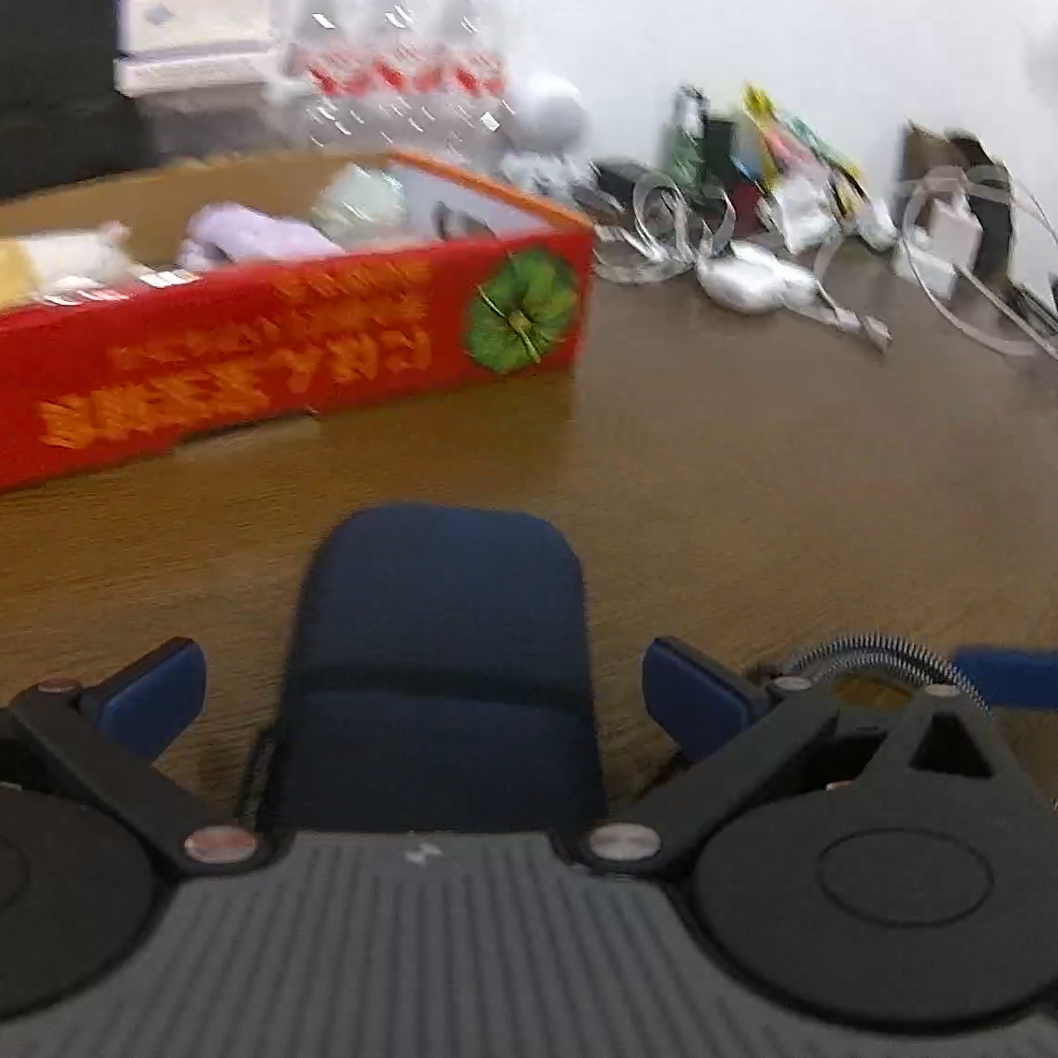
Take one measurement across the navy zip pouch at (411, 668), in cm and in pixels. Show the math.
Actual size ≈ 6.7 cm
Edge pixels: (284, 668), (590, 668)
Size in pixels = 590 − 284 = 306 px
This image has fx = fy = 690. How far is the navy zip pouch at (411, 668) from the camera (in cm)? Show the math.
Depth = focal length × actual size ÷ size in pixels = 690 × 6.7 ÷ 306 = 15.1 cm
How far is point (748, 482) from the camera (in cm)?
24.9
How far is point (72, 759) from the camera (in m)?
0.07
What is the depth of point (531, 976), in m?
0.04
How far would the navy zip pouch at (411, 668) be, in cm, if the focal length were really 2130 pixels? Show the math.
Depth = focal length × actual size ÷ size in pixels = 2130 × 6.7 ÷ 306 = 46.6 cm
